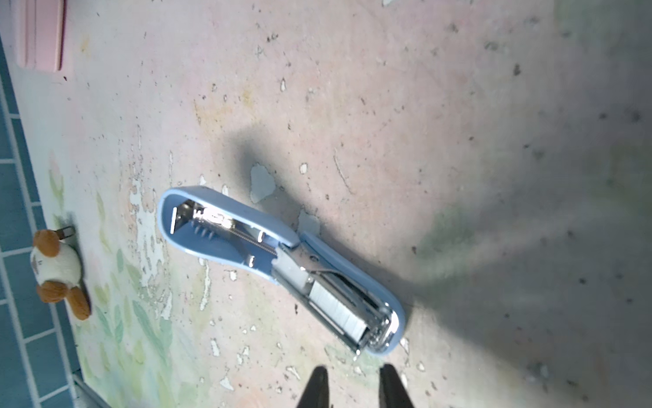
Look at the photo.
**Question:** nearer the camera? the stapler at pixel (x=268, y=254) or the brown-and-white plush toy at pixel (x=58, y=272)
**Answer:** the stapler

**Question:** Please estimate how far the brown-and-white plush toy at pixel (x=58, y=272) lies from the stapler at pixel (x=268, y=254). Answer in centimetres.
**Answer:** 35.2 centimetres

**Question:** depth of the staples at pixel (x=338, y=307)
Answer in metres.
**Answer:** 0.110 metres

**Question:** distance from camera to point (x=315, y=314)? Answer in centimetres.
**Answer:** 11.7 centimetres

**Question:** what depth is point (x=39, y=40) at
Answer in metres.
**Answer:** 0.286 metres

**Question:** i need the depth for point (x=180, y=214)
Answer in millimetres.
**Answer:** 138 millimetres

